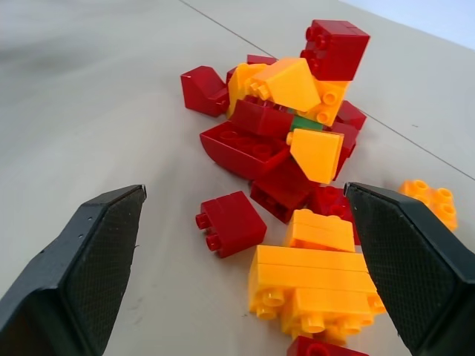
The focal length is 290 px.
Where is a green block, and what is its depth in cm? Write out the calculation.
Location: (306, 122)
Opposite edges: (292, 123), (319, 123)
Size in pixels = 319 − 292 = 27 px
Real size ≈ 1.6 cm
Depth = focal length × real size / size in pixels = 290 × 1.6 / 27 = 17.2 cm
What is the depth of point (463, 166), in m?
0.238
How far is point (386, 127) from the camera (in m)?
0.269
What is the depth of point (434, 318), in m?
0.061
